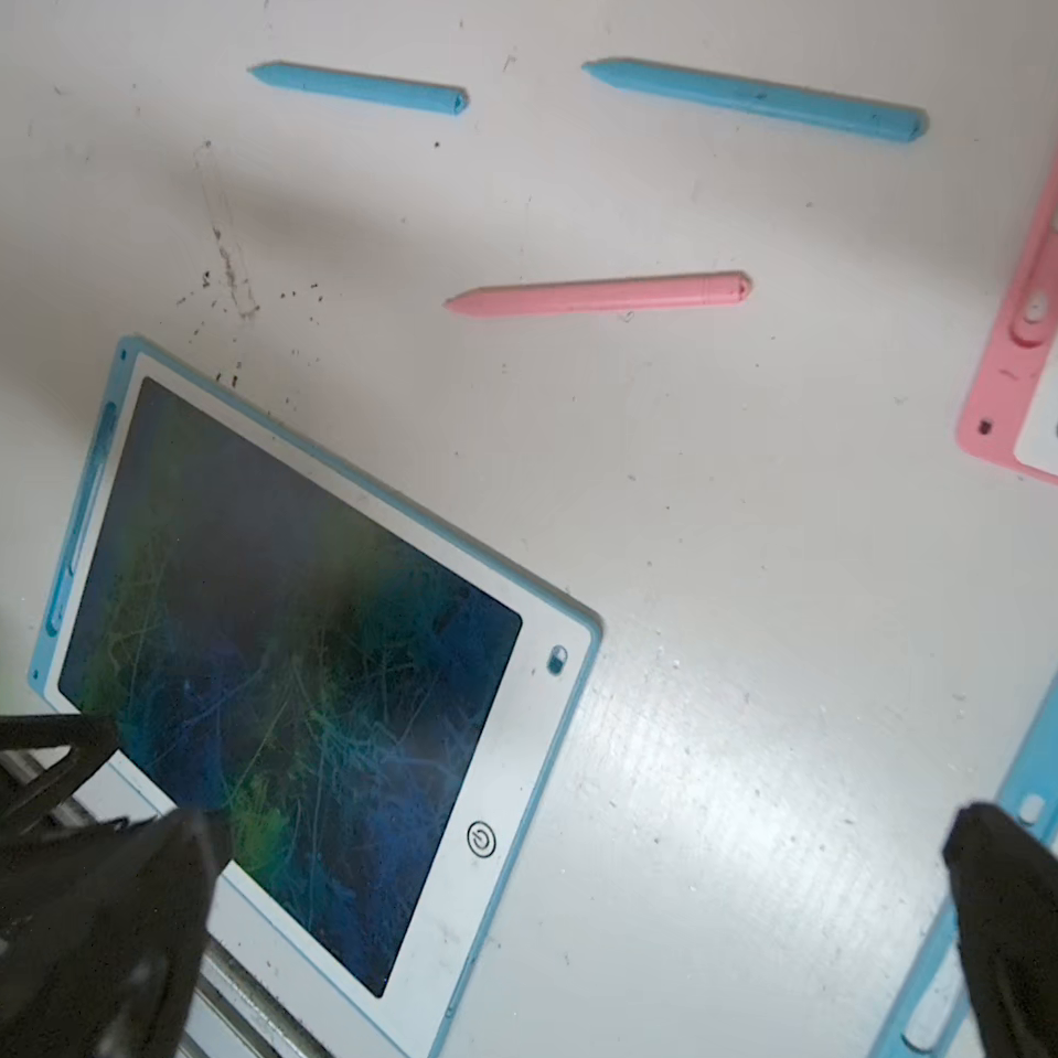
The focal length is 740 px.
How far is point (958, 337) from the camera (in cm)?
22.7
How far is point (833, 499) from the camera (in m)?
0.24
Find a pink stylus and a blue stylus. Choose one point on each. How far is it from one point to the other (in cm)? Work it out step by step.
Pink stylus: at (661, 291), depth ≈ 26.4 cm
Blue stylus: at (743, 94), depth ≈ 25.4 cm
Offset in the image plane ≈ 6.7 cm
Depth offset = 26.4 − 25.4 = 1.0 cm
Total distance = √(offset in the image plane² + depth offset²) = √(6.7² + 1.0²) = 6.8 cm
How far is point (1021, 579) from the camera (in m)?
0.22
